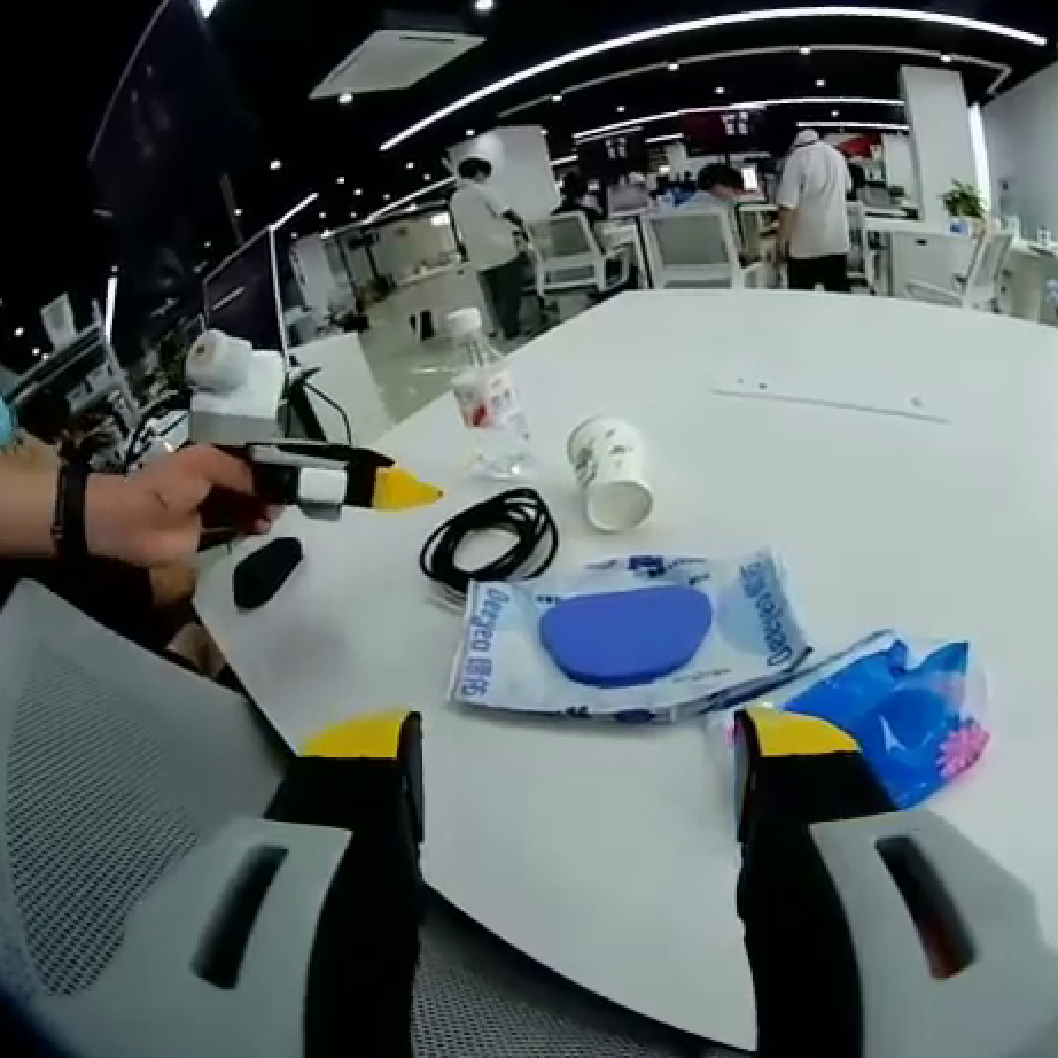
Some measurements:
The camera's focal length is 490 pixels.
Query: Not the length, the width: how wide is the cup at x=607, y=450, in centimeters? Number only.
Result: 5.3
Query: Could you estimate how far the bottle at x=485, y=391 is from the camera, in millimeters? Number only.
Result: 444
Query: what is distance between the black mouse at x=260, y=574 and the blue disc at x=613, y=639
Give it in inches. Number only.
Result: 14.9
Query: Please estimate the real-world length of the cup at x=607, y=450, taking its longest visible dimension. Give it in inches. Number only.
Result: 3.7
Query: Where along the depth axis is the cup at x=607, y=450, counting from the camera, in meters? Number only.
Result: 0.378
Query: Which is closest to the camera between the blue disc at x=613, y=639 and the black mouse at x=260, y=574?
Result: blue disc
